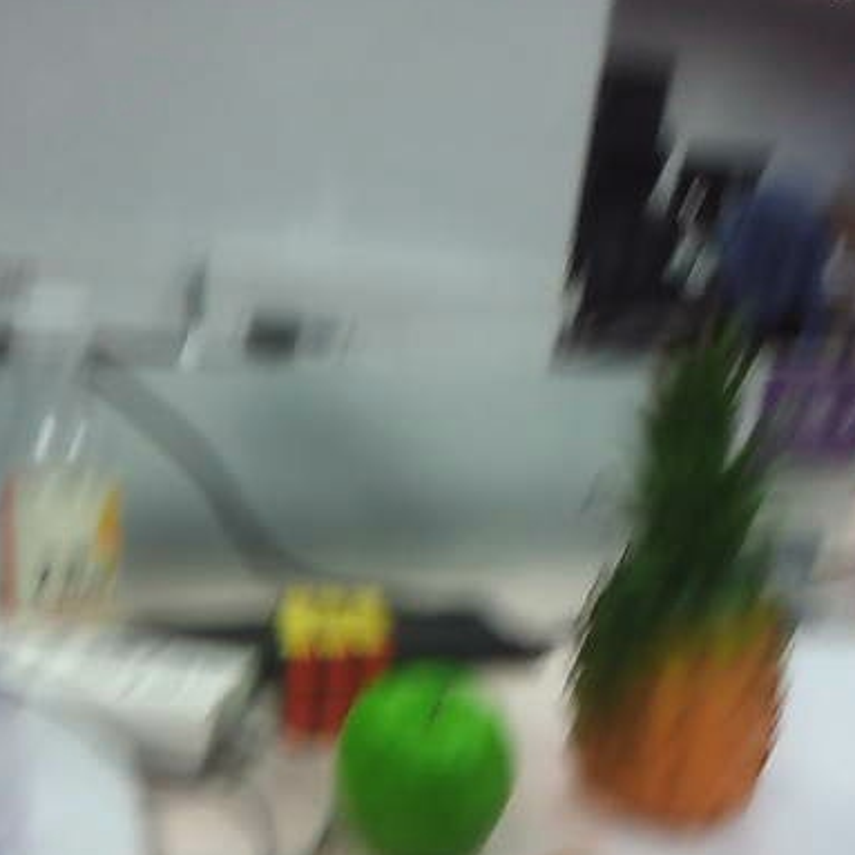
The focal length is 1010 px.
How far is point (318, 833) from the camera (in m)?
0.46
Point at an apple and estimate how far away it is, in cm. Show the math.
Pixel: (425, 751)
Edges: (338, 766), (510, 766)
Span in the image = 510 − 338 = 172 px
Real span ≈ 7.3 cm
Depth = focal length × real span ÷ span in the image = 1010 × 7.3 ÷ 172 = 42.9 cm
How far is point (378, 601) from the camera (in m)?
0.75
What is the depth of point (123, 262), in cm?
81.3
